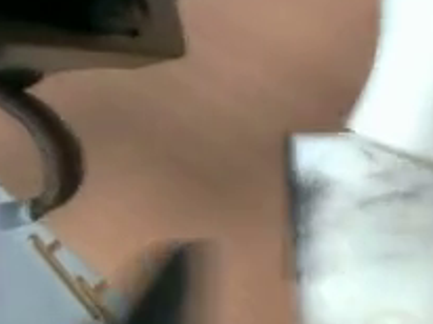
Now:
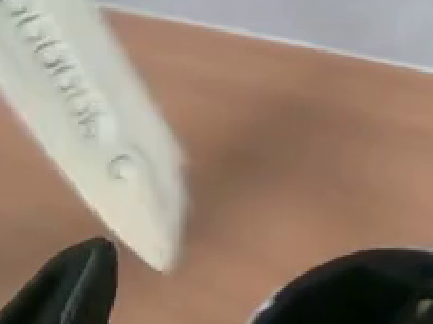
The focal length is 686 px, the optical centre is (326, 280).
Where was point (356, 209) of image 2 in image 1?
out of view
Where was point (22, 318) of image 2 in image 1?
on the gripper
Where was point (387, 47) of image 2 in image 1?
out of view
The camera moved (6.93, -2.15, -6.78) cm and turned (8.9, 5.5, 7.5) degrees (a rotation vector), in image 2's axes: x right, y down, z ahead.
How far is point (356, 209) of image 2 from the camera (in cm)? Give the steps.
Match in image 1: out of view, so can't triangulate
Estimated depth ≈ 72.0 cm
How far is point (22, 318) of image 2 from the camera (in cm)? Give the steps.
Match in image 1: it moves with the camera, so can't triangulate
Estimated depth ≈ 10.3 cm
